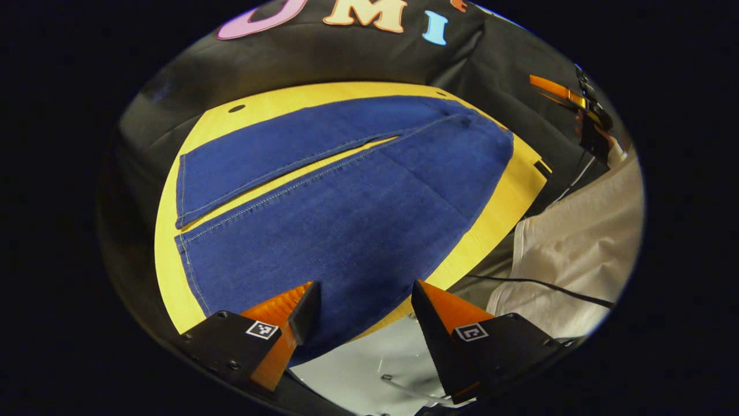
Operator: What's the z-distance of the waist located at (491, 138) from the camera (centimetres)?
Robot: approx. 37.7 centimetres
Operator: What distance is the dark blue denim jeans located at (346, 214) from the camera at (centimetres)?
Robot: approx. 19.8 centimetres
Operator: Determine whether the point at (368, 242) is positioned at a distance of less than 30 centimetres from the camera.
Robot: yes
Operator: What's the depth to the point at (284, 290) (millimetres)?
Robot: approx. 140 millimetres
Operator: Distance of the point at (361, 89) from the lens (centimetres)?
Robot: approx. 49.1 centimetres
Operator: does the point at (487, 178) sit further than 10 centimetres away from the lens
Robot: yes
